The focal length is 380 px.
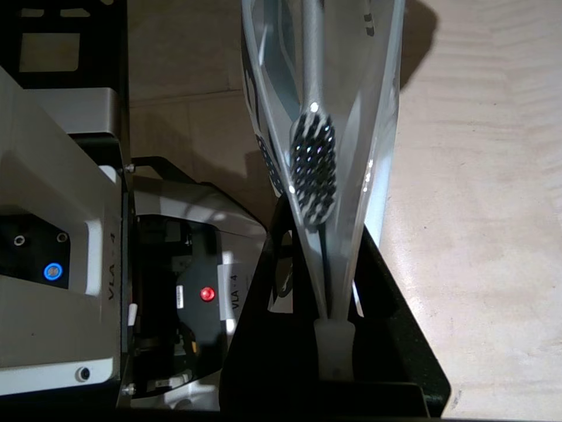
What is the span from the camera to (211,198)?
74.7cm

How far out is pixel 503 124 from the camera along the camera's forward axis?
24.1 centimetres

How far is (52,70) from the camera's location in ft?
1.293

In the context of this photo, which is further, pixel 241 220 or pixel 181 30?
pixel 181 30

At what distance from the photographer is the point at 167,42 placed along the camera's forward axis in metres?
1.134

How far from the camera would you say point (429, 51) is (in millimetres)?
255

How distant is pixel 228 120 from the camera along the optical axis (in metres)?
1.062

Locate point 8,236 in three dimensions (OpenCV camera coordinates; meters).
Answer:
(-0.255, 0.024, 0.351)

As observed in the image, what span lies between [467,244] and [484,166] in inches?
2.04

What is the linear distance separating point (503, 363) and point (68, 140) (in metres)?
0.299

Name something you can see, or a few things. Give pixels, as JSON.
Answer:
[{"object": "bristles", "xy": [311, 170]}]

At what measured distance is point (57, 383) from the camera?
11.89 inches

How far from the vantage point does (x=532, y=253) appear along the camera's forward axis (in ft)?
0.712

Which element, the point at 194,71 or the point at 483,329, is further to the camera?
the point at 194,71

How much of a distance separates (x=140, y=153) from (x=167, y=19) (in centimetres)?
45.3

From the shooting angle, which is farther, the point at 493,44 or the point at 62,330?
the point at 493,44

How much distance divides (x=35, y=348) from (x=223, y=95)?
97.5 cm

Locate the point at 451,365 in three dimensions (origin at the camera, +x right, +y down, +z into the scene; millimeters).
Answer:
(90, 81, 197)
